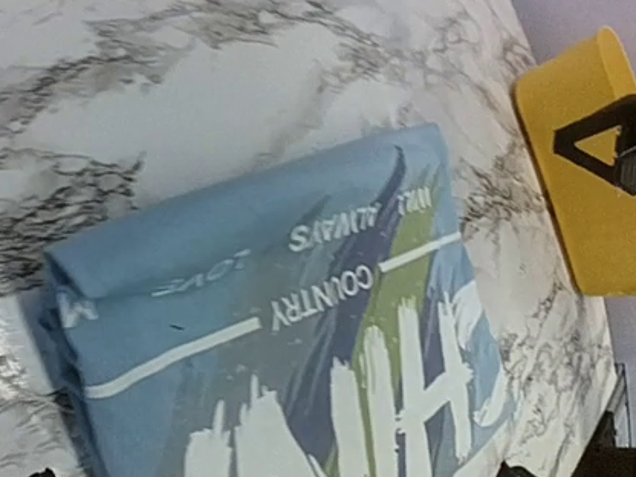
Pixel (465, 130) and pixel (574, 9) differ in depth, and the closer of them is pixel (465, 130).
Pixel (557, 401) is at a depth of 49.0 centimeters.
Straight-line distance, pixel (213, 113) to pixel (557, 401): 45.3 centimeters.
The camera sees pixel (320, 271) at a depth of 24.7 centimeters.
